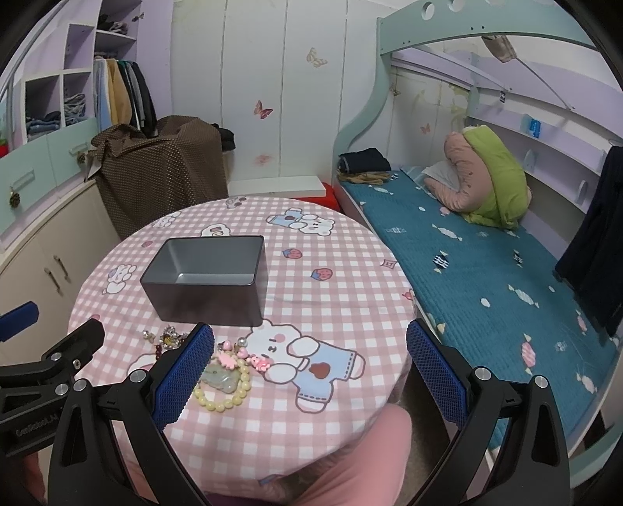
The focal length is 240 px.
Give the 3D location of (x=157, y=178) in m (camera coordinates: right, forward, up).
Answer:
(-0.604, 0.799, 0.326)

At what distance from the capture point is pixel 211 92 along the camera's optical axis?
1217 mm

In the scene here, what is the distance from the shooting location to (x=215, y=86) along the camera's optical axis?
1.199 meters

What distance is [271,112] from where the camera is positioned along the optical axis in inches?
54.60

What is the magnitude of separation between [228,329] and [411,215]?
3.716 ft

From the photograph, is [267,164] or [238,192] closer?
[238,192]

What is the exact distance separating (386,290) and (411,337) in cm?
23.1

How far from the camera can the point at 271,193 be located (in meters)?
1.442

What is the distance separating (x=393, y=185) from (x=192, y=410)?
1.612 m

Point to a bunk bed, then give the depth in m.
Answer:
(467, 249), 0.931 m

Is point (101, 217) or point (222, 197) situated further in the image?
point (222, 197)

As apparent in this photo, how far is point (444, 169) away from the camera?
4.258 feet

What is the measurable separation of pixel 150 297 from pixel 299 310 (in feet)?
0.617

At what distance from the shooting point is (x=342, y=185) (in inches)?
59.79

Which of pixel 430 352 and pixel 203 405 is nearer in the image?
pixel 430 352

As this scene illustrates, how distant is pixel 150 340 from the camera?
24.3 cm

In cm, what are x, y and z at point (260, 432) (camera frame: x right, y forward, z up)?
(-4.2, 17.5, -15.8)

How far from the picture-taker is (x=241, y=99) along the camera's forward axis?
1.299 meters
